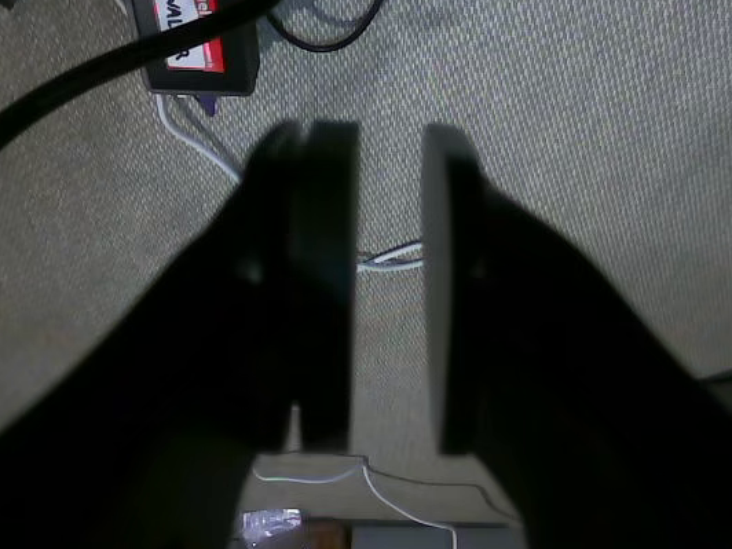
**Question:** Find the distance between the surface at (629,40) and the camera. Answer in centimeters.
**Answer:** 65.9 cm

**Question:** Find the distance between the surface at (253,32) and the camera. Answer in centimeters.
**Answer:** 60.8 cm

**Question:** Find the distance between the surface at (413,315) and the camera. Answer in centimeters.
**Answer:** 95.3 cm

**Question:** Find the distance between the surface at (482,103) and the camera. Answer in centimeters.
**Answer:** 70.7 cm

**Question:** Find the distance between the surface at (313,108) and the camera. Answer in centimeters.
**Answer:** 71.0 cm

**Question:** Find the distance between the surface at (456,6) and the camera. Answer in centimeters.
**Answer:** 63.5 cm

